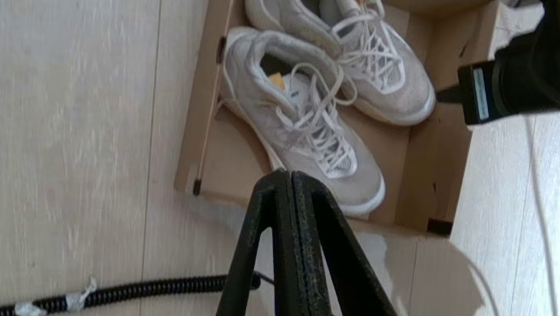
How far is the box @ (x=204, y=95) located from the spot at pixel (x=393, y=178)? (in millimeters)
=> 332 mm.
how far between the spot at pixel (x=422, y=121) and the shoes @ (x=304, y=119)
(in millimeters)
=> 229 mm.
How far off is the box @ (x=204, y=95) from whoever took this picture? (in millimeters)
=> 604 mm.
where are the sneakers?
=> in the cardboard box
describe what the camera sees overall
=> A pair of worn, light-colored lace-up sneakers sits in an open cardboard box on a pale wood-look floor. A black gripper reaches in from the bottom edge, and another black device pokes in from the right. A black coiled cable runs along the floor at the lower left.
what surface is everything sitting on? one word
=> floor
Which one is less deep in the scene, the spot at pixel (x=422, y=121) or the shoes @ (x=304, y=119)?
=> The shoes @ (x=304, y=119).
